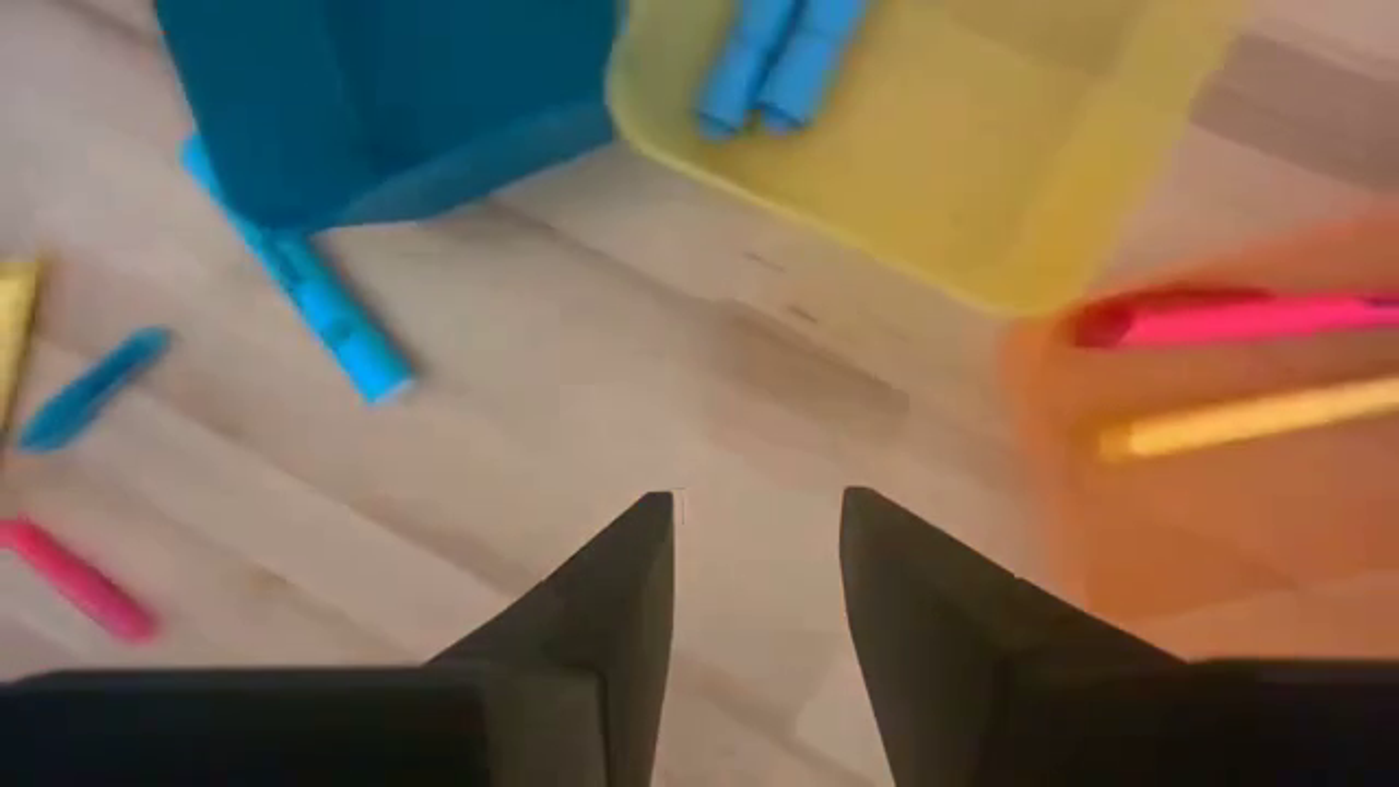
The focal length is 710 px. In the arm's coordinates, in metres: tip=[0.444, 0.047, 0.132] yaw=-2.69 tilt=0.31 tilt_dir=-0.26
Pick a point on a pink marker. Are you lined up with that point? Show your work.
Pink marker: at (1236, 322)
Spot straight below the gripper: (820, 389)
Error right in the image: about 0.120 m
Error up in the image: about 0.025 m
Image right, in the arm's axes = (cos(yaw), sin(yaw)) = (cos(-2.69), sin(-2.69)) = (-0.900, -0.436)
Image up, in the arm's axes = (-sin(yaw), cos(yaw)) = (0.436, -0.900)
Move = error right * image right + error up * image up = 0.120 * (-0.900, -0.436) + 0.025 * (0.436, -0.900) = (-0.097, -0.075) m
New position = tip + move = (0.444, 0.047) + (-0.097, -0.075) = (0.347, -0.028) m
Length of the move = sqrt((-0.097)^2 + (-0.075)^2) = 0.123 m
Lined up (within 0.02 m)? 0.123 >= 0.02, so no
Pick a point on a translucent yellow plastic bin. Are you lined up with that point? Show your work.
Translucent yellow plastic bin: at (960, 151)
Spot straight below the gripper: (820, 389)
Error right in the image: about 0.042 m
Error up in the image: about 0.077 m
Image right, in the arm's axes = (cos(yaw), sin(yaw)) = (cos(-2.69), sin(-2.69)) = (-0.900, -0.436)
Image up, in the arm's axes = (-sin(yaw), cos(yaw)) = (0.436, -0.900)
Move = error right * image right + error up * image up = 0.042 * (-0.900, -0.436) + 0.077 * (0.436, -0.900) = (-0.004, -0.088) m
New position = tip + move = (0.444, 0.047) + (-0.004, -0.088) = (0.440, -0.041) m
Length of the move = sqrt((-0.004)^2 + (-0.088)^2) = 0.088 m
Lined up (within 0.02 m)? 0.088 >= 0.02, so no
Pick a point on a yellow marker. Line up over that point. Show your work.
Yellow marker: at (1247, 416)
Spot straight below the gripper: (820, 389)
Error right in the image: about 0.124 m
Error up in the image: about -0.003 m
Image right, in the arm's axes = (cos(yaw), sin(yaw)) = (cos(-2.69), sin(-2.69)) = (-0.900, -0.436)
Image up, in the arm's axes = (-sin(yaw), cos(yaw)) = (0.436, -0.900)
Move = error right * image right + error up * image up = 0.124 * (-0.900, -0.436) + (-0.003) * (0.436, -0.900) = (-0.113, -0.051) m
New position = tip + move = (0.444, 0.047) + (-0.113, -0.051) = (0.331, -0.004) m
Length of the move = sqrt((-0.113)^2 + (-0.051)^2) = 0.124 m
Lined up before the move (within 0.02 m)? 0.124 >= 0.02, so no
